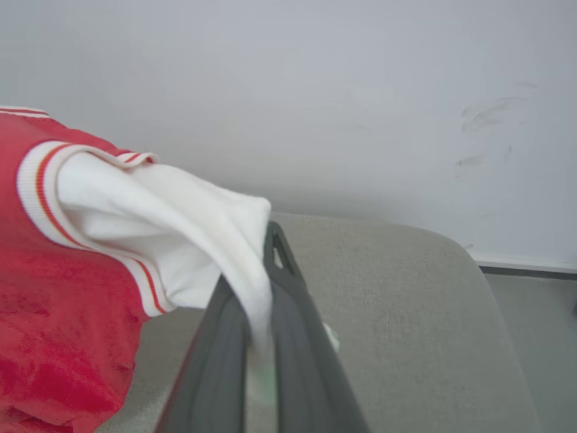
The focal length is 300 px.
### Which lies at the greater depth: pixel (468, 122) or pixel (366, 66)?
pixel (468, 122)

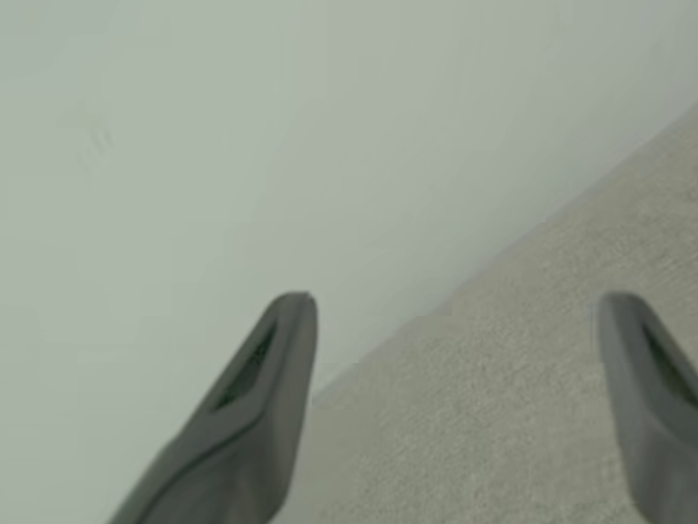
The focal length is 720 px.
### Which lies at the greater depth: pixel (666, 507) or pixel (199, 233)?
pixel (199, 233)

